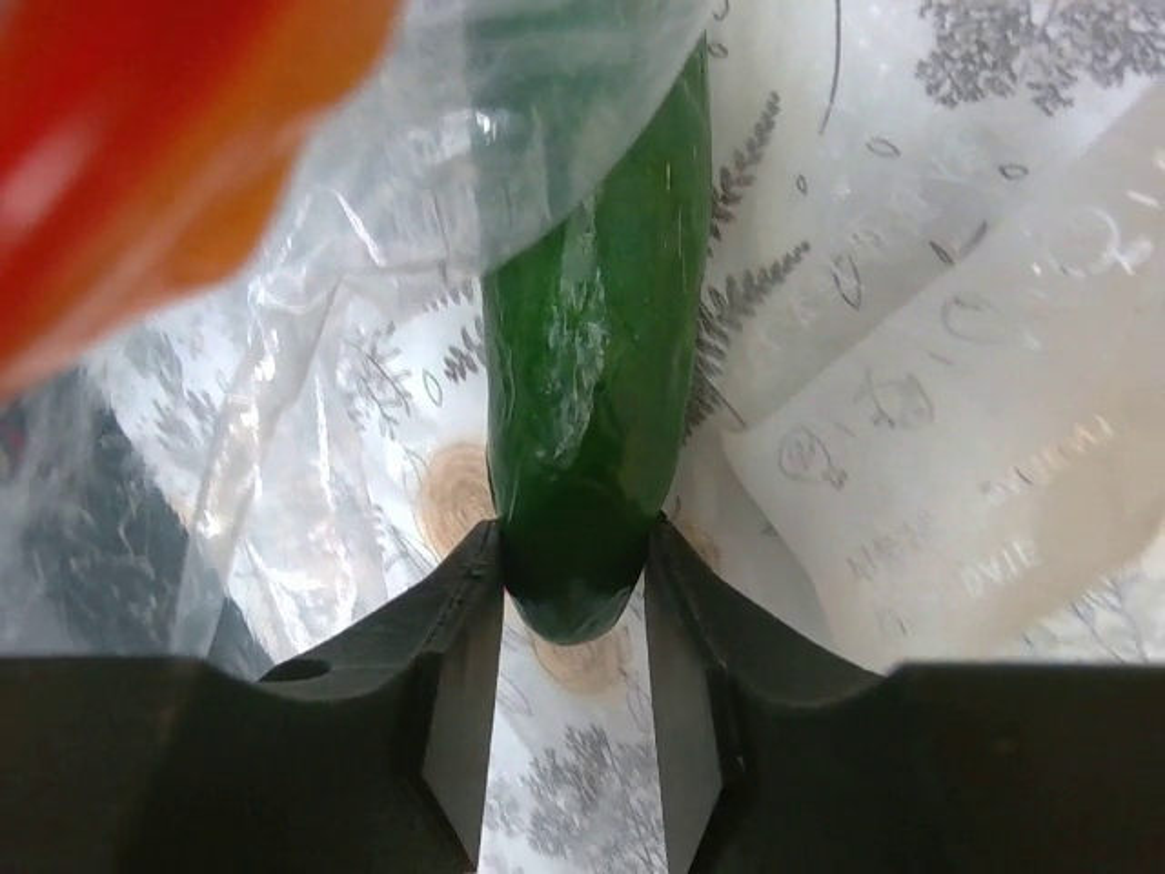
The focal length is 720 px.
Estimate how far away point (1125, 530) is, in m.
0.119
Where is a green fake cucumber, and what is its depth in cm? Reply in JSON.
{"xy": [590, 365], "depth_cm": 12.0}
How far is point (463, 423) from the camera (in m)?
0.185
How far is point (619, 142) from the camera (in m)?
0.116
